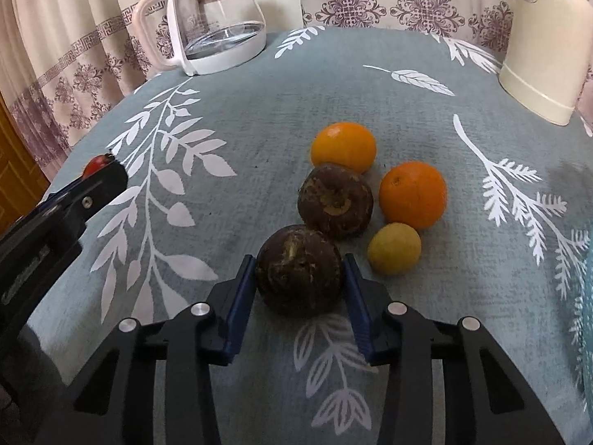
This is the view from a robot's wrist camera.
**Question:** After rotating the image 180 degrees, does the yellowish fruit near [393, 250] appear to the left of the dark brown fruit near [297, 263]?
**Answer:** yes

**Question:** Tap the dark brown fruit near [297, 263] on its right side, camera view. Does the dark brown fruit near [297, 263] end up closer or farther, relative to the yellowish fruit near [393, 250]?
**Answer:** farther

